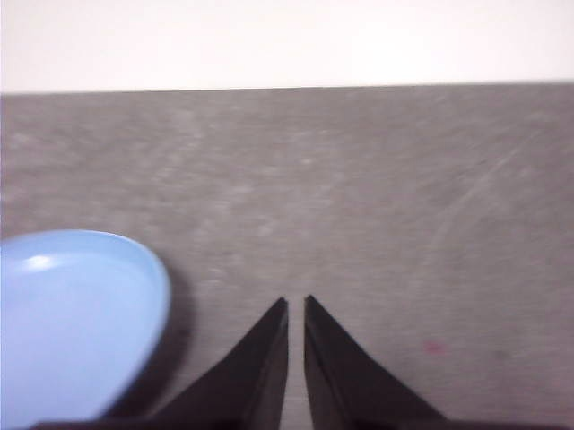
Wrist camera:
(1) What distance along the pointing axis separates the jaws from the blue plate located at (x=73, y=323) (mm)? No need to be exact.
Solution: 122mm
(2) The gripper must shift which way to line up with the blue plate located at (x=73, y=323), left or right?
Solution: left
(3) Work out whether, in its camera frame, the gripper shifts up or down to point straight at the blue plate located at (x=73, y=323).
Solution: down
